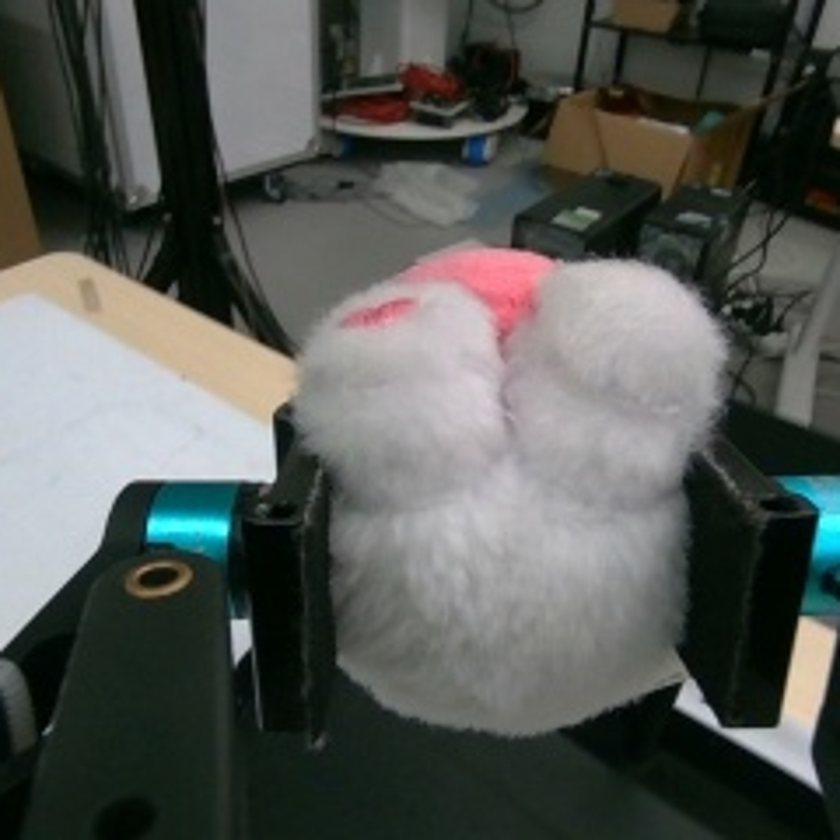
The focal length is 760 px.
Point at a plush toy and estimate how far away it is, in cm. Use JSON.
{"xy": [509, 400], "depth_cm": 8.9}
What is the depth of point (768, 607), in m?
0.078
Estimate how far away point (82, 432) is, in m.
0.475
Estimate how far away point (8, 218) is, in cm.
187.9
